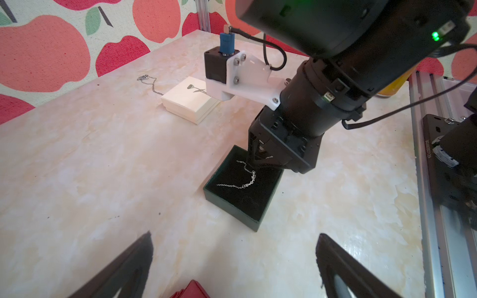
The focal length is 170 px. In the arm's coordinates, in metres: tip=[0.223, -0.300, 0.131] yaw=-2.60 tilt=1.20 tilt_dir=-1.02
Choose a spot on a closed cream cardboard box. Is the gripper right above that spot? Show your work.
Closed cream cardboard box: at (189, 103)
Spot straight below the gripper: (236, 271)
Offset right in the image ~ -0.089 m
Offset up in the image ~ 0.240 m
Image right, in the arm's axes = (cos(yaw), sin(yaw)) = (cos(-2.60), sin(-2.60)) = (-0.857, -0.516)
Image up, in the arm's axes = (-sin(yaw), cos(yaw)) = (0.516, -0.857)
Move = offset right * image right + offset up * image up = -0.089 * (-0.857, -0.516) + 0.240 * (0.516, -0.857) = (0.200, -0.160) m
New position = tip + move = (0.223, -0.300) + (0.200, -0.160) = (0.423, -0.460) m
Distance to move = sqrt(0.200**2 + (-0.160)**2) = 0.256 m
Lined up (within 0.02 m)? 0.256 >= 0.02, so no
